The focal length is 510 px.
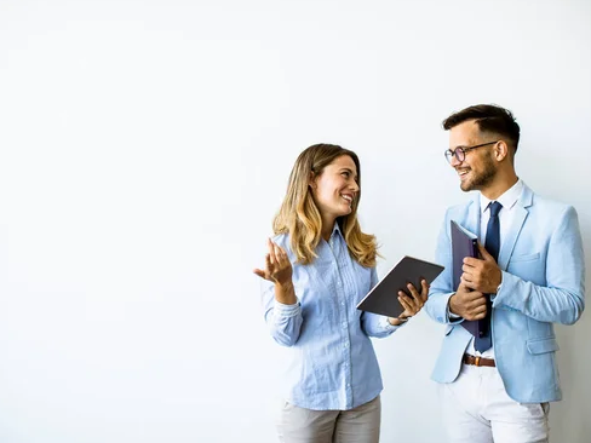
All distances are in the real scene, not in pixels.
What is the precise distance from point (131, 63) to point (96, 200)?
0.68 m

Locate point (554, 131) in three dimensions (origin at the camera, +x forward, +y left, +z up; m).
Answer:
(2.27, -1.16, 0.41)

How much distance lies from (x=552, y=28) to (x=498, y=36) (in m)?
0.25

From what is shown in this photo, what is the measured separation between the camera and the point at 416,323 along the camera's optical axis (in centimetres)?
230

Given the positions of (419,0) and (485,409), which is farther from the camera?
(419,0)

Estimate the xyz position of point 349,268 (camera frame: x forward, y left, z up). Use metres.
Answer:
(1.83, -0.19, -0.17)

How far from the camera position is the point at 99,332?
95.0 inches

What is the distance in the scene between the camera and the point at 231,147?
7.78ft

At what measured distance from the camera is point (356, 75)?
7.71 feet

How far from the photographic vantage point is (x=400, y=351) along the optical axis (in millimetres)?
2307

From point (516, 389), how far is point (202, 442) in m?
1.44

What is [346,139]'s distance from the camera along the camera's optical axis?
2.33 metres

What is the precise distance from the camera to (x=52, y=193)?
96.0 inches

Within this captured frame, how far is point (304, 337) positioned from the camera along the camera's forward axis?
173 cm

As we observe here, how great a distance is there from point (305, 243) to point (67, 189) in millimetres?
1334

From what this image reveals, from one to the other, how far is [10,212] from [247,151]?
3.94ft

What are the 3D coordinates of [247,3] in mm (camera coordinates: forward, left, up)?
(2405, 228, 1043)

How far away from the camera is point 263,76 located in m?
2.37

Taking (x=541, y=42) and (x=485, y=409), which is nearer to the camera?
(x=485, y=409)

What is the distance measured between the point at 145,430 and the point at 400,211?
1.57 metres

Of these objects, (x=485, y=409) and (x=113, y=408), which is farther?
(x=113, y=408)
